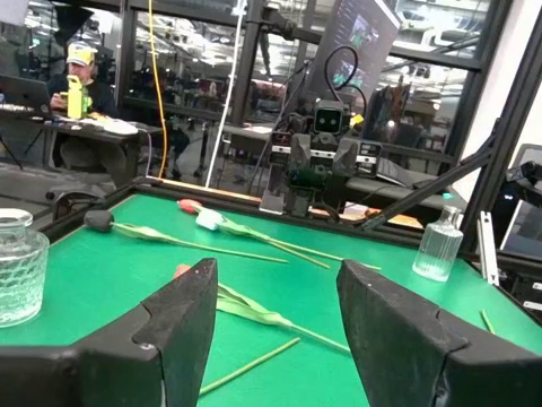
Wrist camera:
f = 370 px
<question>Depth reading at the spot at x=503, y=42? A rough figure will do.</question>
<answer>The z-distance from the camera to the spot at x=503, y=42 is 3217mm.</answer>
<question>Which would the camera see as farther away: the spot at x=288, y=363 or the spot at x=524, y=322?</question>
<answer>Between the spot at x=524, y=322 and the spot at x=288, y=363, the one that lies farther from the camera is the spot at x=524, y=322.</answer>
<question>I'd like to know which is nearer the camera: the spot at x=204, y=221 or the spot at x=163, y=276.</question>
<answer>Measured from the camera, the closer of the spot at x=204, y=221 and the spot at x=163, y=276 is the spot at x=163, y=276.</answer>
